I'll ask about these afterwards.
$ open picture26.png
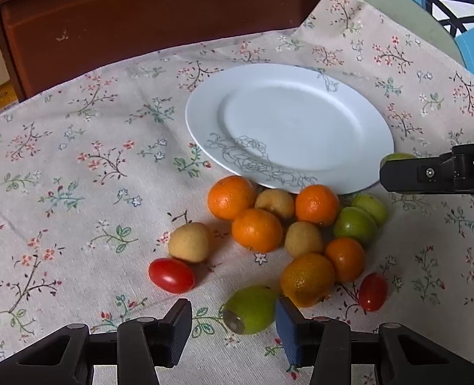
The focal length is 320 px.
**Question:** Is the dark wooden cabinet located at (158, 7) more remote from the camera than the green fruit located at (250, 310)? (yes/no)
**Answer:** Yes.

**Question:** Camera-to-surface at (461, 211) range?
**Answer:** The depth is 26.1cm.

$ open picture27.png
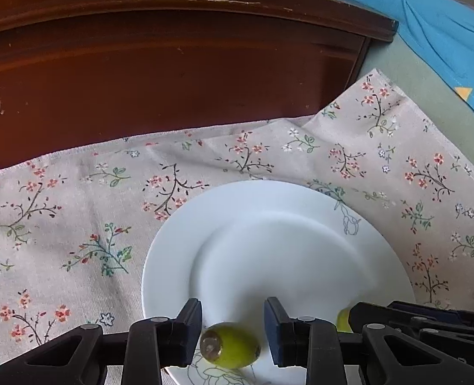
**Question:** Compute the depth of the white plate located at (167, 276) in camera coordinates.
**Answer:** The camera is 19.8cm from the white plate located at (167, 276).

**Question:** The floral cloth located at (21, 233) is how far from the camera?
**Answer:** Maybe 20.5cm.

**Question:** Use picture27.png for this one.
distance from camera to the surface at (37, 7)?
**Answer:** 15.5cm or so.

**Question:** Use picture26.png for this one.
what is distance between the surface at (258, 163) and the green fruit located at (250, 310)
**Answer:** Roughly 12.6cm in a straight line.

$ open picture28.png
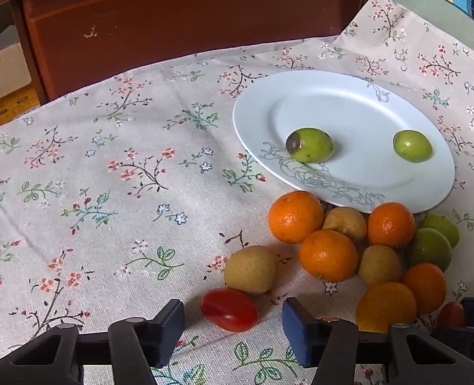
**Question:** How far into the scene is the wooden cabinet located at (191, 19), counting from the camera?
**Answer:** Roughly 32.3cm.

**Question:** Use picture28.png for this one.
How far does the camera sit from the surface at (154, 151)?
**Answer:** 25.2cm from the camera.

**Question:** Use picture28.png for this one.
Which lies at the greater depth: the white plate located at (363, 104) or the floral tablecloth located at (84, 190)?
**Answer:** The white plate is deeper.

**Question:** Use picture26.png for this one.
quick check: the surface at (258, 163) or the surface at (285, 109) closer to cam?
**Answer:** The surface at (258, 163), it seems.

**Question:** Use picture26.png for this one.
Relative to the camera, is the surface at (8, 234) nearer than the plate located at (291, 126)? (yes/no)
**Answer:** Yes.

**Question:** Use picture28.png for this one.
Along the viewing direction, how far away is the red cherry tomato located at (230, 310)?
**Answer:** Somewhere near 15.0cm.

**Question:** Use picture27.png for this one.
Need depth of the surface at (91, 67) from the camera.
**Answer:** 22.2cm or so.

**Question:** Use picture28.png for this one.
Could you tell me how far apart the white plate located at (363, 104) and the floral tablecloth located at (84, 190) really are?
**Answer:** I'd say 28.0cm.

